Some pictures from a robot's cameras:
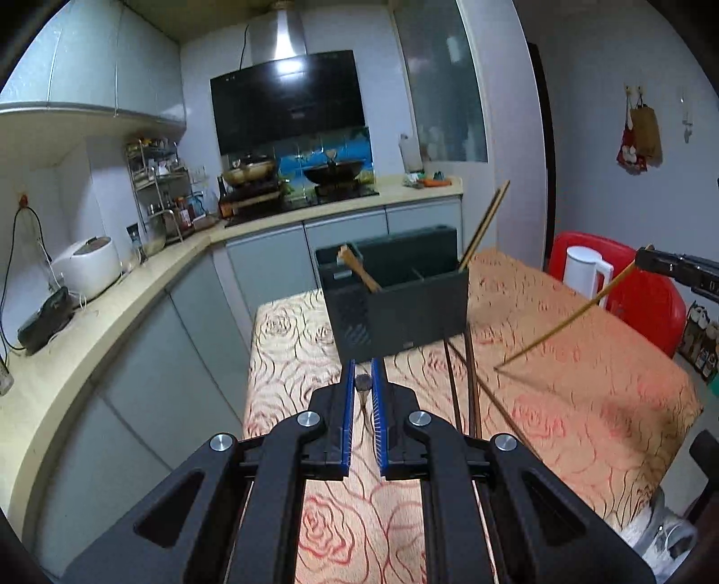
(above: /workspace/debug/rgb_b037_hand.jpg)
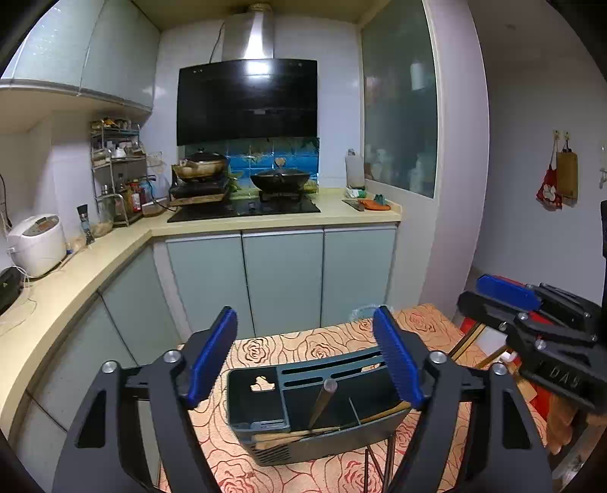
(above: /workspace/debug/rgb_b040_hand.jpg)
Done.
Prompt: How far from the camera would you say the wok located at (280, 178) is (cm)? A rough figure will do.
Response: about 105 centimetres

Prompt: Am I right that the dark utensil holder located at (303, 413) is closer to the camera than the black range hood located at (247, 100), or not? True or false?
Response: true

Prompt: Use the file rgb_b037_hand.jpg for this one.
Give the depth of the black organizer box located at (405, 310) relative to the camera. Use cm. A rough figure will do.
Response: about 38 centimetres

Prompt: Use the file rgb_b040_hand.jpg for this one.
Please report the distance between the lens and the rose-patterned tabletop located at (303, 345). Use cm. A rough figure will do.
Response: about 47 centimetres

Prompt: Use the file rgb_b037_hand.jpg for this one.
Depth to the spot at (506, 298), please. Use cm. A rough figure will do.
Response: about 50 centimetres

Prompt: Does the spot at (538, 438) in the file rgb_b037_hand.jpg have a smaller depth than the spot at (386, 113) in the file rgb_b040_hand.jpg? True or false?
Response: true

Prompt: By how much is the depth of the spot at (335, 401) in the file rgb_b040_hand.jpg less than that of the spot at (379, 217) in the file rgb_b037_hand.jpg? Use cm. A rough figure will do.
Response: 96 centimetres

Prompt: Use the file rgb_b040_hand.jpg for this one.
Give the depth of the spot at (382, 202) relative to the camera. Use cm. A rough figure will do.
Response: about 115 centimetres

